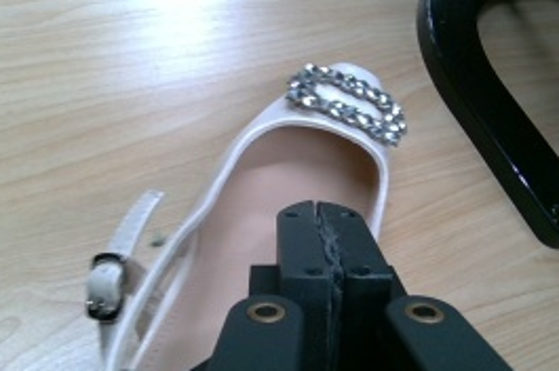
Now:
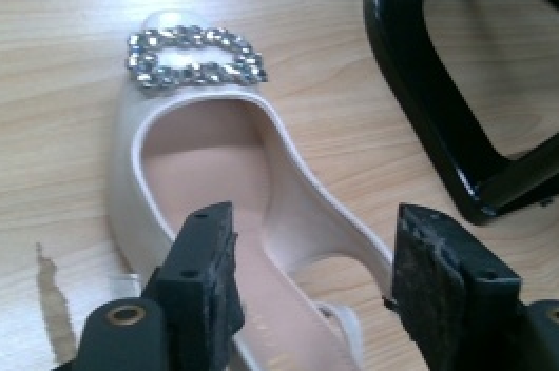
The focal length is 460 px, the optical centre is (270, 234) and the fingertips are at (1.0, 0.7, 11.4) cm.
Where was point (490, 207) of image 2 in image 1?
out of view
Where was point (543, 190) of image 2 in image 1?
out of view
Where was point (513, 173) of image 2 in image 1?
out of view
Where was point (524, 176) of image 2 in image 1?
out of view
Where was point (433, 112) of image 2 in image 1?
[501, 137]
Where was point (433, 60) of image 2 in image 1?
[495, 83]
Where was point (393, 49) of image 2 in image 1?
[453, 76]
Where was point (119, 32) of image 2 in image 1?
[189, 80]
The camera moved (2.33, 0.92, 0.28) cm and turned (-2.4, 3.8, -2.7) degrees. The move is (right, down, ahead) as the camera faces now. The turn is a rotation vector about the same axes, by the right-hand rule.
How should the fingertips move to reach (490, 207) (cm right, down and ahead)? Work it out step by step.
Same point in image 1: out of view, so can't triangulate
Depth ≈ 25.3 cm
Right of the camera = (x − centre x) × depth / focal length = (490 − 270) × 25.3 / 460 = 12.1 cm
Down from the camera = (y − centre y) × depth / focal length = (207 − 234) × 25.3 / 460 = -1.5 cm
Offset = (right, down, depth) − fingertips = (12.1, -1.5, 25.3) − (1.0, 0.7, 11.4) = (11.1, -2.2, 13.9) cm
Between the fingers? no
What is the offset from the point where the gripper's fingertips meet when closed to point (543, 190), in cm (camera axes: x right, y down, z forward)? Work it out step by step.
Same point in image 1: out of view, so can't triangulate
Depth ≈ 27.4 cm
Right of the camera = (x − centre x) × depth / focal length = (543 − 270) × 27.4 / 460 = 16.3 cm
Down from the camera = (y − centre y) × depth / focal length = (190 − 234) × 27.4 / 460 = -2.6 cm
Offset = (right, down, depth) − fingertips = (16.3, -2.6, 27.4) − (1.0, 0.7, 11.4) = (15.3, -3.3, 16.0) cm
Between the fingers? no
